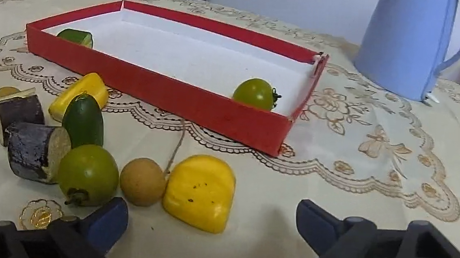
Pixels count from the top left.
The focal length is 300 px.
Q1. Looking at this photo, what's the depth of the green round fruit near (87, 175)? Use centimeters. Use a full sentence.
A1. The camera sees the green round fruit near (87, 175) at a depth of 14.4 centimeters.

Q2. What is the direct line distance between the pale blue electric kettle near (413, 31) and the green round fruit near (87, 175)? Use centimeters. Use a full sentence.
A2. As the crow flies, the pale blue electric kettle near (413, 31) to the green round fruit near (87, 175) is 47.1 centimeters.

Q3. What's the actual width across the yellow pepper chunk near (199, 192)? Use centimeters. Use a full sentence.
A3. The real-world width of the yellow pepper chunk near (199, 192) is close to 3.8 centimeters.

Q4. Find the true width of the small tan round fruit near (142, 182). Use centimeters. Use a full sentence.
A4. The breadth of the small tan round fruit near (142, 182) is about 2.6 centimeters.

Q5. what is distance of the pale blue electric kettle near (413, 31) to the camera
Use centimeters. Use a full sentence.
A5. The pale blue electric kettle near (413, 31) lies at roughly 37.3 centimeters from the camera.

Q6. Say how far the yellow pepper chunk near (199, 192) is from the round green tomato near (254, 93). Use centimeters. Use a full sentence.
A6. A straight line from the yellow pepper chunk near (199, 192) to the round green tomato near (254, 93) would be 11.4 centimeters long.

